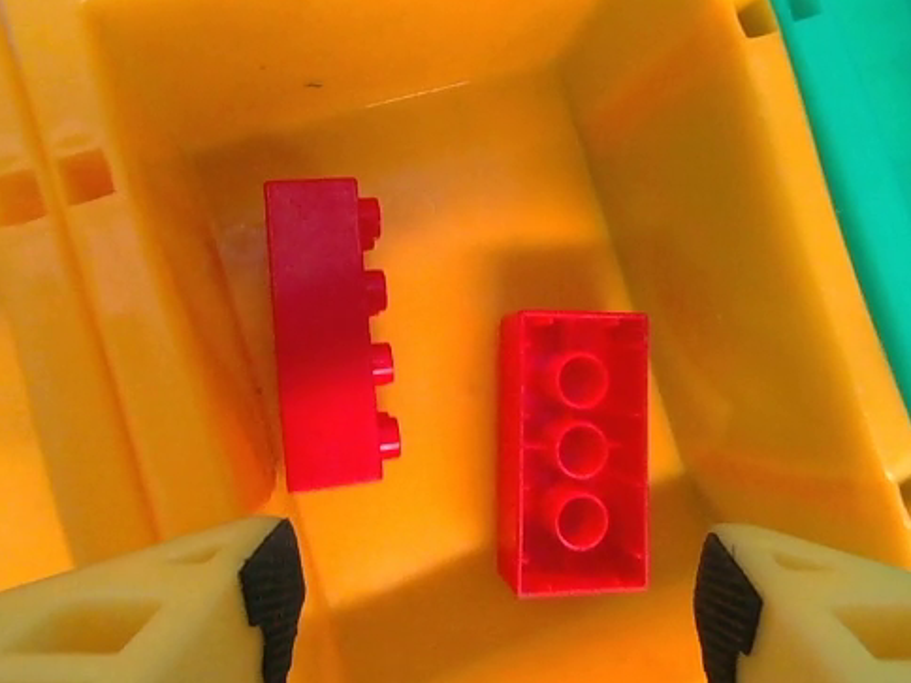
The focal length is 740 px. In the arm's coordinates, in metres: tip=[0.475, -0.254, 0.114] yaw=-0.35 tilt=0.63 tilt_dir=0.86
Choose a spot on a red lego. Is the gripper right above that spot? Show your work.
Red lego: at (573, 486)
Where the gripper would land: (402, 471)
Error right in the image: about 0.037 m
Error up in the image: about -0.002 m
Image right, in the arm's axes = (cos(yaw), sin(yaw)) = (cos(-0.35), sin(-0.35)) = (0.939, -0.343)
Image up, in the arm's axes = (-sin(yaw), cos(yaw)) = (0.343, 0.939)
Move = error right * image right + error up * image up = 0.037 * (0.939, -0.343) + (-0.002) * (0.343, 0.939) = (0.034, -0.015) m
Goal = tip + move = (0.475, -0.254) + (0.034, -0.015) = (0.509, -0.269) m
Length of the move = sqrt(0.034^2 + (-0.015)^2) = 0.037 m
Lined up (within 0.02 m)? 0.037 >= 0.02, so no
